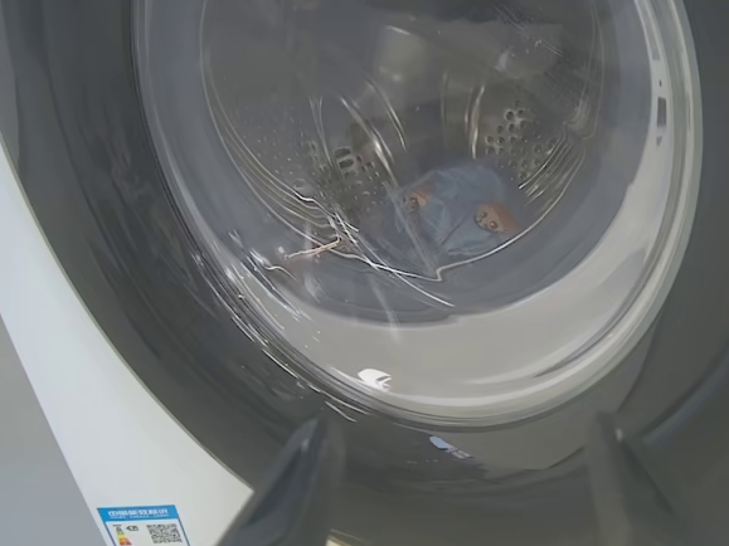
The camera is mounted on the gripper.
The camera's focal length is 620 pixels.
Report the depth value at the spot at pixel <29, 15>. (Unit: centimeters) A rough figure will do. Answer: 34
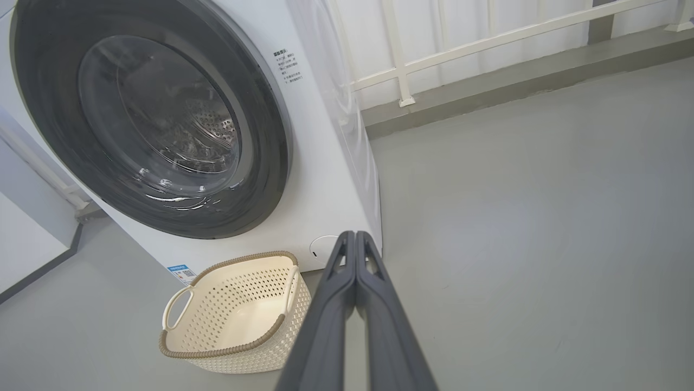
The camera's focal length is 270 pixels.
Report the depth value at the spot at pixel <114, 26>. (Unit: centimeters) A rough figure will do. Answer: 36
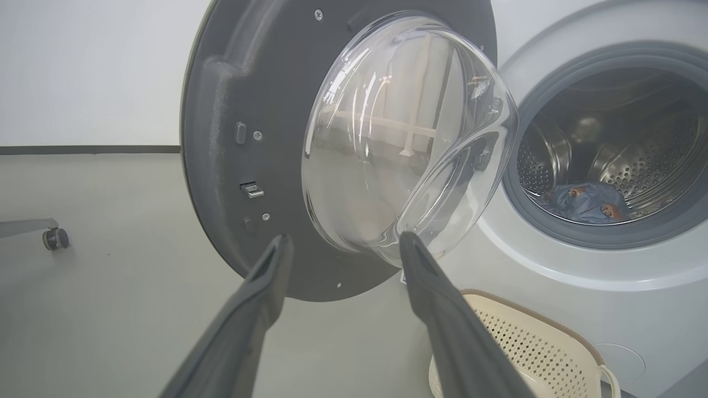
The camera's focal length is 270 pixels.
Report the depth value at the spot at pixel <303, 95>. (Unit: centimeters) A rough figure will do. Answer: 21
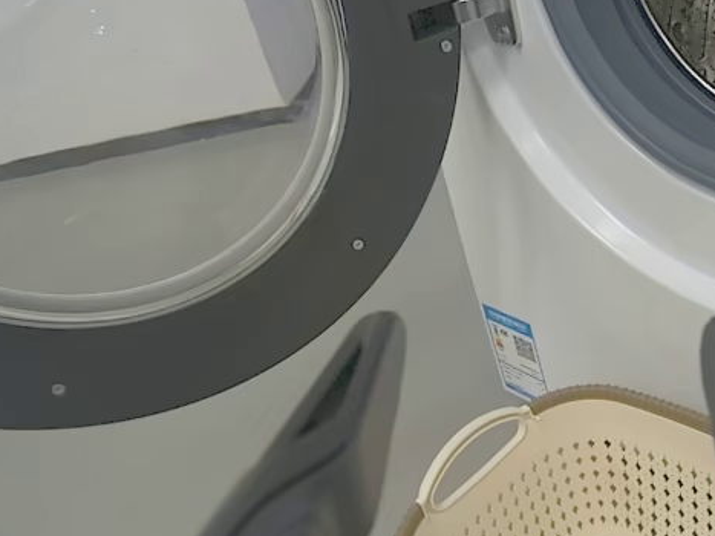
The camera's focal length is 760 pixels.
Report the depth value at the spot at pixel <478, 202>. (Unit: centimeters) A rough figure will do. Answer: 60
